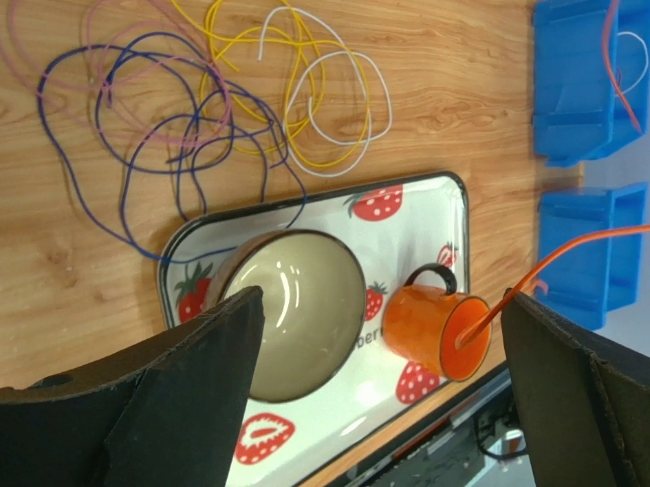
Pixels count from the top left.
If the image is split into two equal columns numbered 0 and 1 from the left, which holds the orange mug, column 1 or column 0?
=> column 1
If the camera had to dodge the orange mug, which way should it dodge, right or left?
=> left
